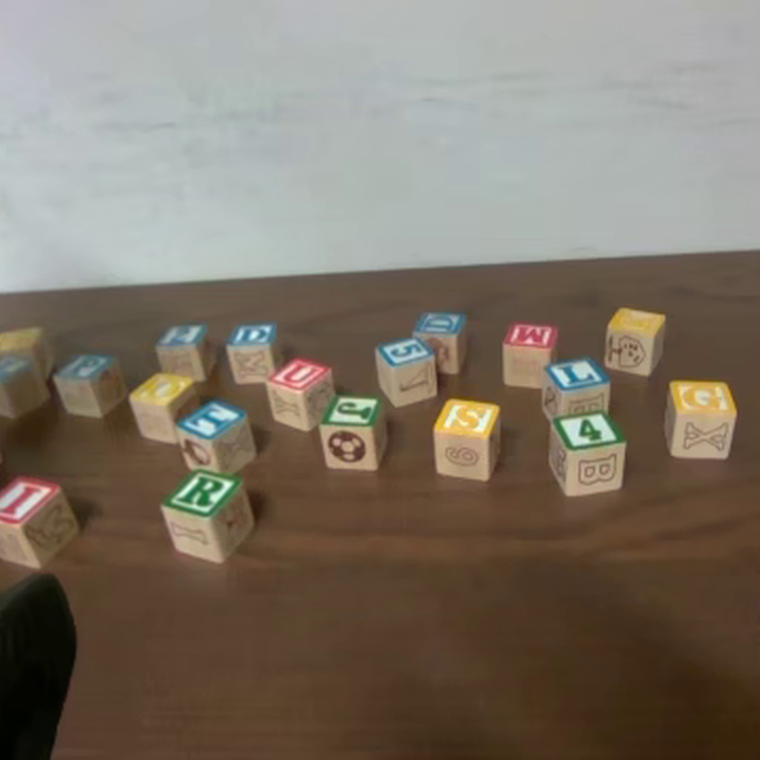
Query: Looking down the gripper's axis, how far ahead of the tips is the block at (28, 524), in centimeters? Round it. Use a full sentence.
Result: The fingertips would draw even with the block at (28, 524) after a forward move of 20 cm.
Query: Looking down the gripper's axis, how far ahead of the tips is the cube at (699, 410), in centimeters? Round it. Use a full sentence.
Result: The fingertips would draw even with the cube at (699, 410) after a forward move of 25 cm.
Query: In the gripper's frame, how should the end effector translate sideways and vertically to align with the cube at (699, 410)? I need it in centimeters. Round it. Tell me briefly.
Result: It's 15 cm right and 9 cm down.
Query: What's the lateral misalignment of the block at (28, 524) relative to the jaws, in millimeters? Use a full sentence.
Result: The side offset from the fingertips to the block at (28, 524) works out to 182 mm left.
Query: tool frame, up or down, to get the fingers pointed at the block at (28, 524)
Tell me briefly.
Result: Go down.
